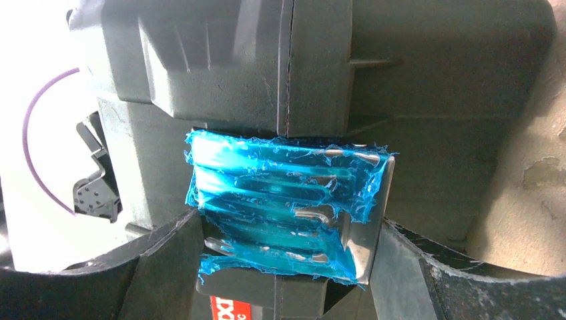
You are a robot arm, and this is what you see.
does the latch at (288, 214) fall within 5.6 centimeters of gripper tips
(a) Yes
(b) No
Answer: a
